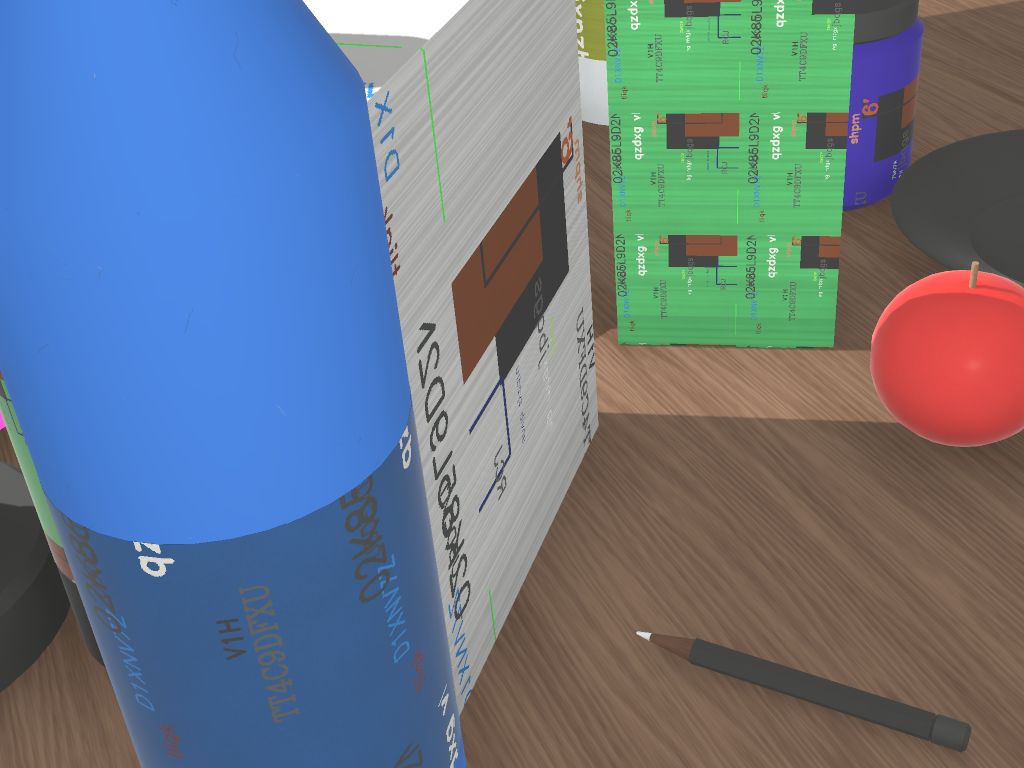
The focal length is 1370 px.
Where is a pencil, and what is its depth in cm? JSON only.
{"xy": [819, 691], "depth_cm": 43.3}
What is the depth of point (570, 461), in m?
0.534
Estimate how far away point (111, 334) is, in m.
0.259
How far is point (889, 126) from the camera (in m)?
0.674
